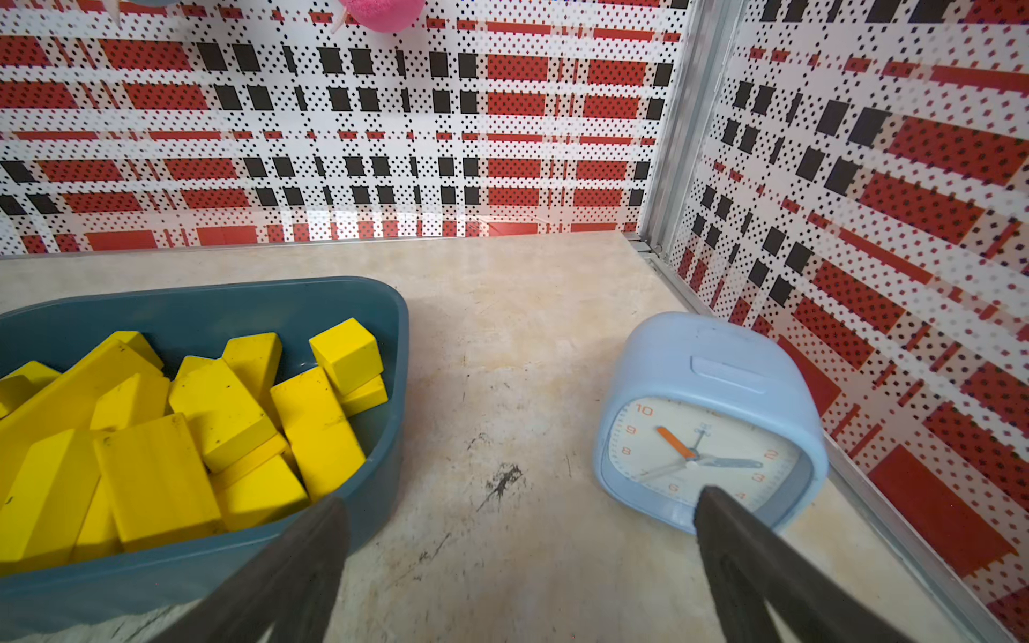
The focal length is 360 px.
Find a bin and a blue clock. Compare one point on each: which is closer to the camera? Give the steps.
Bin: pixel (356, 294), depth ≈ 24.3 cm
Blue clock: pixel (708, 389), depth ≈ 15.0 cm
Depths: 15.0 < 24.3
Answer: blue clock
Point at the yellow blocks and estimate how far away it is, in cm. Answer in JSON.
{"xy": [218, 406], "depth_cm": 19.2}
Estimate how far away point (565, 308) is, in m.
0.350
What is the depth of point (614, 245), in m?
0.457
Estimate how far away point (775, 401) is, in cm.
14.6
